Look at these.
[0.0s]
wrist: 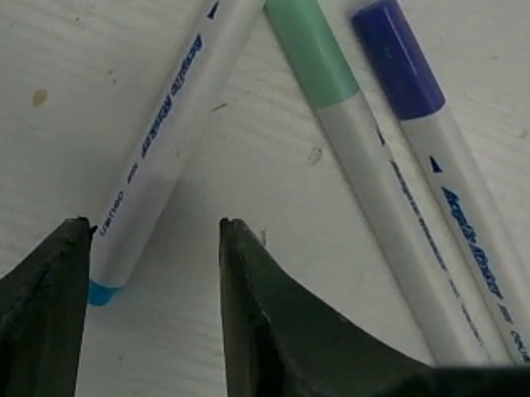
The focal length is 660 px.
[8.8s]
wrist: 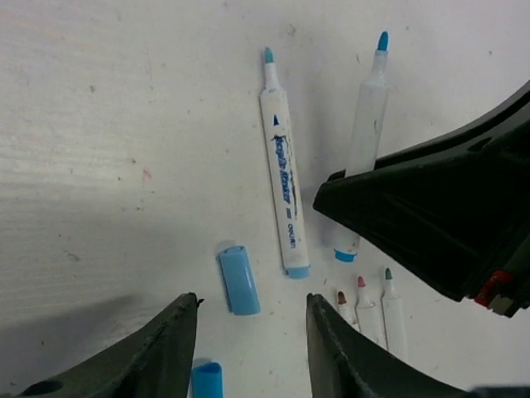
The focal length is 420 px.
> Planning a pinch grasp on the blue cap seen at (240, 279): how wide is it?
1.3 cm.
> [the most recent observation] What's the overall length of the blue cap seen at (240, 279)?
3.2 cm.
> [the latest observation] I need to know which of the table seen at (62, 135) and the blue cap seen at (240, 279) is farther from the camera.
The blue cap.
